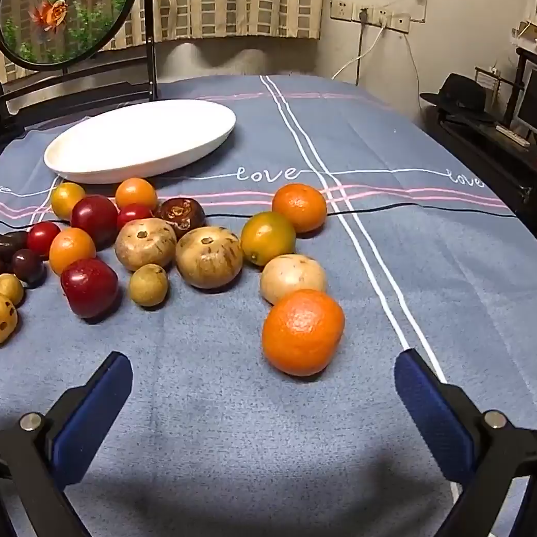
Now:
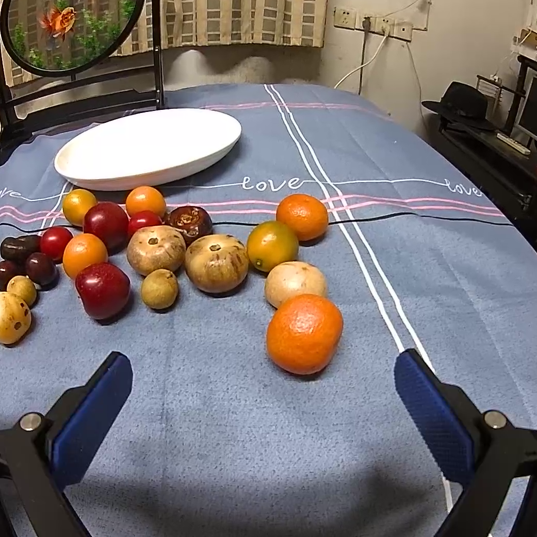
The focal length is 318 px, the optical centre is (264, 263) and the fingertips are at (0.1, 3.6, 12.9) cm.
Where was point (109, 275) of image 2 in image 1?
[95, 271]
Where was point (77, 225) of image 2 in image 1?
[65, 219]
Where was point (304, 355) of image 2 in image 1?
[302, 355]
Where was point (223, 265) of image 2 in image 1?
[215, 259]
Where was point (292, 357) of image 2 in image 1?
[289, 357]
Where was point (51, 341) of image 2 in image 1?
[37, 341]
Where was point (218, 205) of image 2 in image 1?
[212, 196]
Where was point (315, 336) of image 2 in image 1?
[315, 335]
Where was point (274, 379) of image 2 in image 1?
[270, 381]
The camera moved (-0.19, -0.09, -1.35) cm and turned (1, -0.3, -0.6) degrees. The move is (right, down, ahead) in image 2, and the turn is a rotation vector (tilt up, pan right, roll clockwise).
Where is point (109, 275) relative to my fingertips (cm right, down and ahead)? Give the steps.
Same point in image 1: (95, 271)
Lens distortion: too large to triangulate
Depth ~ 19.3 cm
Right of the camera ~ -10.3 cm
Down from the camera ~ 0.8 cm
Offset = (right, down, depth) - fingertips = (-10.3, 0.8, 19.3) - (0.1, 3.6, 12.9) = (-10.4, -2.8, 6.4) cm
Is that point where the fingertips would close? no
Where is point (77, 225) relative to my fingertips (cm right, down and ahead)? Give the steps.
Same point in image 1: (65, 219)
Lens distortion: too large to triangulate
Depth ~ 27.2 cm
Right of the camera ~ -18.4 cm
Down from the camera ~ -3.7 cm
Offset = (right, down, depth) - fingertips = (-18.4, -3.7, 27.2) - (0.1, 3.6, 12.9) = (-18.5, -7.3, 14.3) cm
Is that point where the fingertips would close? no
